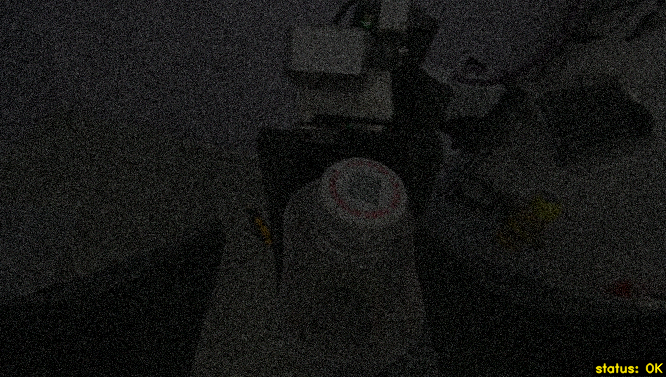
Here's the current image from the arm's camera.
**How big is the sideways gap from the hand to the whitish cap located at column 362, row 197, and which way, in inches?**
right: 0.6 inches

